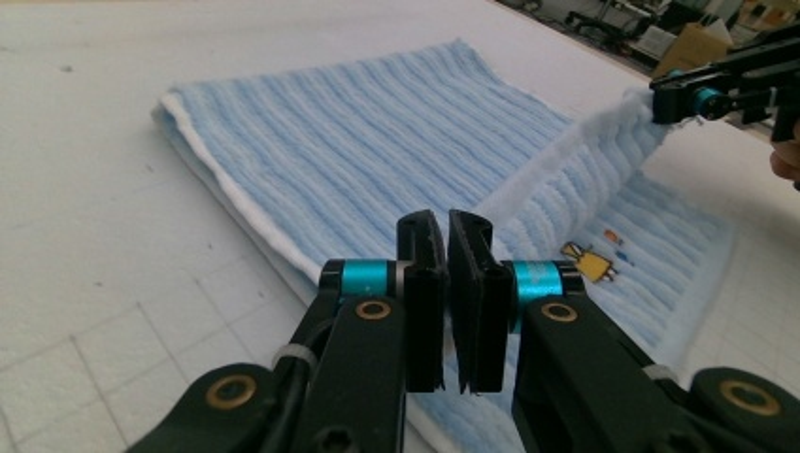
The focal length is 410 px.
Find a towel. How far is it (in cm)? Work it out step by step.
Position in the image: (346, 146)
Edges: (158, 107), (731, 241)
Apparent span = √((731 − 158)² + (241 − 107)²) = 588 px
Real span ≈ 35.8 cm
Distance = focal length × real span ÷ apparent span = 410 × 35.8 ÷ 588 = 25.0 cm
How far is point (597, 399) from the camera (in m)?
0.052
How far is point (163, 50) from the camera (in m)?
0.270
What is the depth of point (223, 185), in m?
0.190
